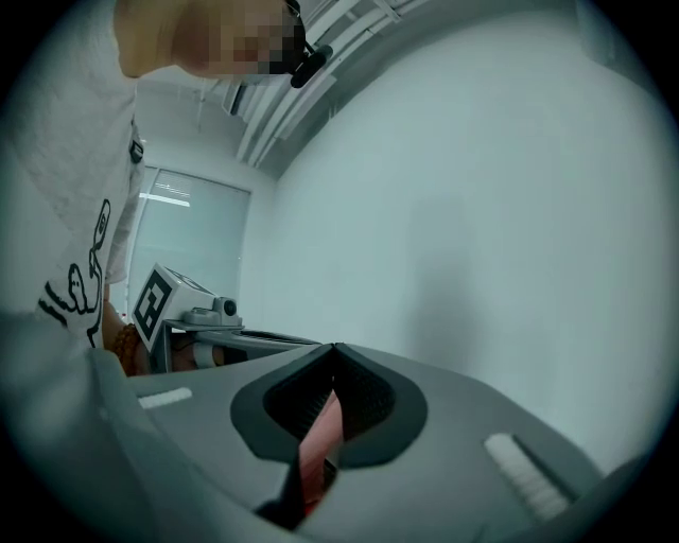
Prompt: Which would the camera see as farther away: pixel (337, 194) or pixel (364, 343)?
Response: Pixel (337, 194) lies farther out.

Prompt: How far is pixel (330, 297) from me, looking through this camera?
Response: 86.7 centimetres, roughly.

Prompt: Camera-to-pixel (283, 283) range?
Response: Roughly 133.1 centimetres.

Prompt: Tell me the distance from the camera to pixel (406, 127).
Response: Pixel (406, 127) sits about 58.8 centimetres away.

Prompt: Say which is nearer to the lens: pixel (372, 237) or pixel (354, 172).
Response: Pixel (372, 237), I think.

Prompt: Between pixel (283, 283) and pixel (337, 194), what's the distance?
Response: ~84.4 centimetres

Prompt: Pixel (354, 172) is how far from pixel (372, 237)?
Response: The distance is about 43.2 centimetres.

